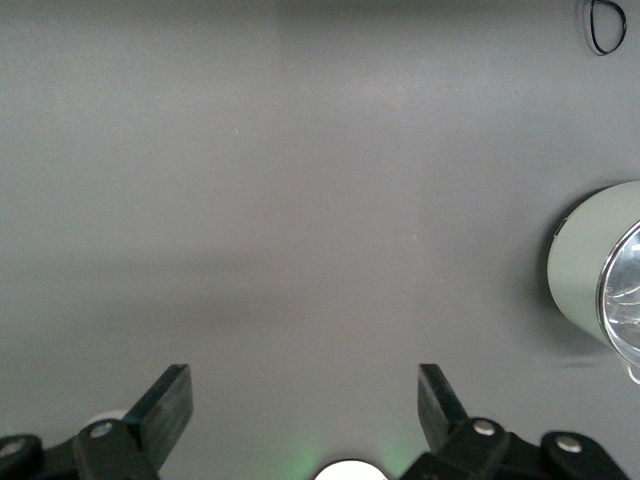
Judging by eye, the grey-green pot at (595, 271) is 52 cm from the camera.
When the surface at (310, 69) and the surface at (256, 430) are compared by camera distance, the farther is the surface at (256, 430).
The surface at (507, 124) appears at a camera distance of 56 cm.
Along the camera's viewing axis, the surface at (314, 52) is 54 cm out.
